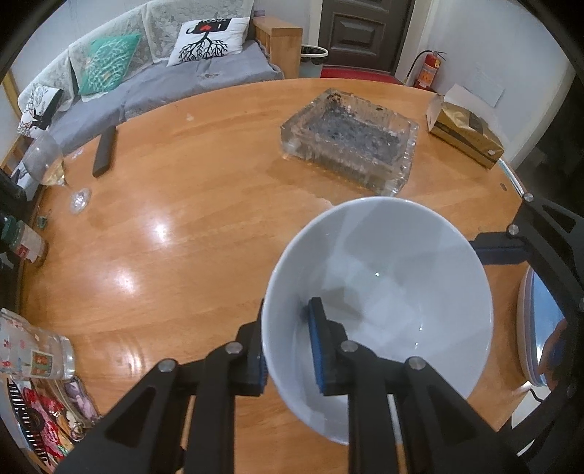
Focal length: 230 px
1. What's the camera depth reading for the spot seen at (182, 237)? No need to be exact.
approx. 22 cm
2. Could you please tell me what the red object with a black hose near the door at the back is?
A fire extinguisher
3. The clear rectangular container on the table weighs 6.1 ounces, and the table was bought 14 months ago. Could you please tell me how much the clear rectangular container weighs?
6.1 ounces
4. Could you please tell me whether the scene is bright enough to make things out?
Yes, the scene is well lit and things are easy to make out.
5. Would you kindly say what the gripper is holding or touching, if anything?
A white, round, bowl-like object
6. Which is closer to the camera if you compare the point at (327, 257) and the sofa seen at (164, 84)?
the point at (327, 257)
